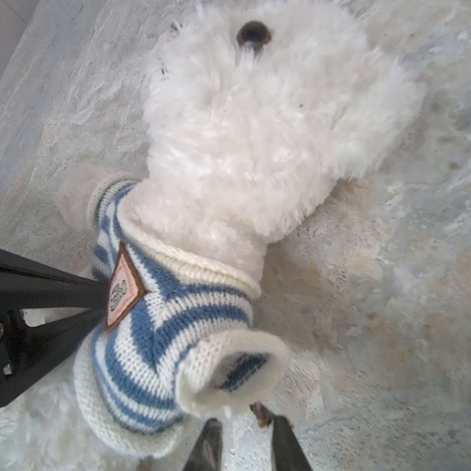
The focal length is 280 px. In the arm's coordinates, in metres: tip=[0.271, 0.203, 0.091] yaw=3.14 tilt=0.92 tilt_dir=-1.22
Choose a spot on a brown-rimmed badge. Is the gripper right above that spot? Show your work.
Brown-rimmed badge: at (127, 290)
Spot straight below the gripper: (295, 416)
Gap right in the picture ~ -0.049 m
Gap up in the picture ~ 0.051 m
Picture right, in the arm's axes = (cos(yaw), sin(yaw)) = (cos(3.14), sin(3.14)) = (-1.000, 0.002)
Picture up, in the arm's axes = (-sin(yaw), cos(yaw)) = (-0.002, -1.000)
Move = gap right * picture right + gap up * picture up = -0.049 * (-1.000, 0.002) + 0.051 * (-0.002, -1.000) = (0.049, -0.051) m
Target = tip + move = (0.271, 0.203) + (0.049, -0.051) = (0.320, 0.152) m
Length of the move = sqrt(0.049**2 + (-0.051)**2) = 0.071 m
Lined up (within 0.02 m)? 0.071 >= 0.02, so no
